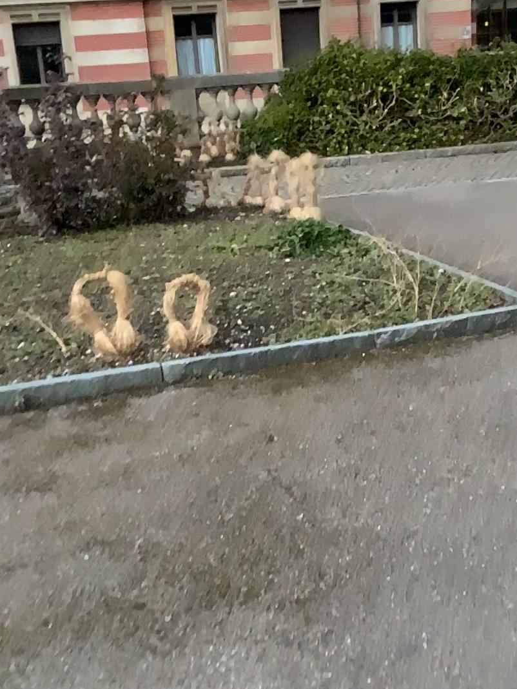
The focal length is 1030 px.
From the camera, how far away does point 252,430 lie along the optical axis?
3.77 meters

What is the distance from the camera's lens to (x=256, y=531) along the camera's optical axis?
304cm

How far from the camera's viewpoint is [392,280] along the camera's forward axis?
469 cm

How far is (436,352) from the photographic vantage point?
437 cm

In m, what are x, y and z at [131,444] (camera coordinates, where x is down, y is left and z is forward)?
(0.36, 0.46, 3.74)

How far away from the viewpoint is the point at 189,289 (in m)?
4.60

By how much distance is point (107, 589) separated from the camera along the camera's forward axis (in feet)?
9.20

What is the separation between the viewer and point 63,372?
439 centimetres

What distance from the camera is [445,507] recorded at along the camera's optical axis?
121 inches

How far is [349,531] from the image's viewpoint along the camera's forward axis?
2989mm
